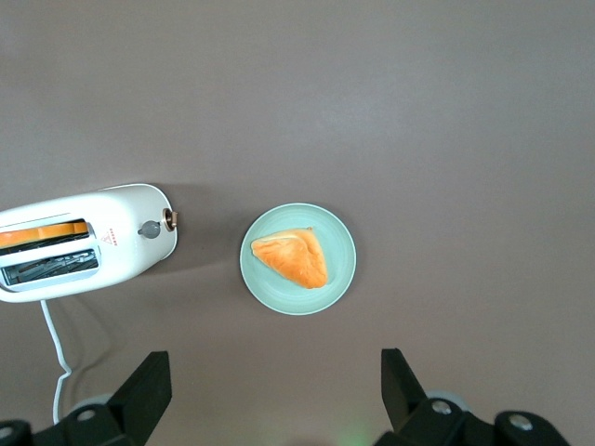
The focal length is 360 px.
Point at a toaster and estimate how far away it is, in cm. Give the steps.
Pixel: (85, 242)
Edges: (76, 195), (95, 288)
Span in pixels = sqrt((95 - 76)**2 + (288 - 195)**2) = 95 px
Real span ~ 12.6 cm
Depth = focal length * real span / span in pixels = 360 * 12.6 / 95 = 47.7 cm
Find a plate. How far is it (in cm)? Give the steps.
Pixel: (284, 296)
Edges: (240, 258), (355, 258)
Span in pixels = 355 - 240 = 115 px
Real span ~ 20.1 cm
Depth = focal length * real span / span in pixels = 360 * 20.1 / 115 = 62.9 cm
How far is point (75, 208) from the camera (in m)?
0.460
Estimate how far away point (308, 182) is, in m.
0.619
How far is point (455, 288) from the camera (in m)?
0.653
